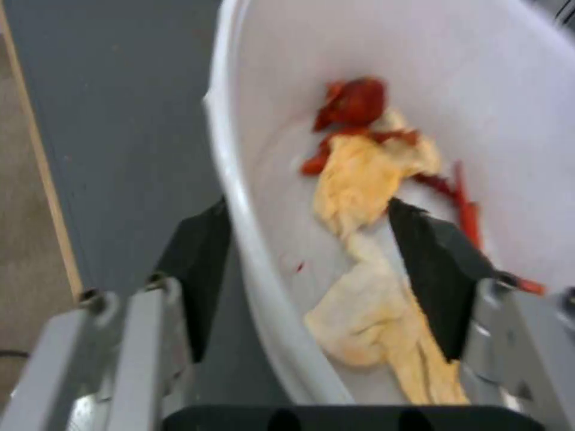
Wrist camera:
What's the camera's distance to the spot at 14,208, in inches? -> 33.2 in
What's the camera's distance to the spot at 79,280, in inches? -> 5.3 in
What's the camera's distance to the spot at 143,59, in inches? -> 8.1 in
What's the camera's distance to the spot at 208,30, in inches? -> 9.4 in
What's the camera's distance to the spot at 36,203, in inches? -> 34.3 in
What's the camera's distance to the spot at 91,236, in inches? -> 5.8 in
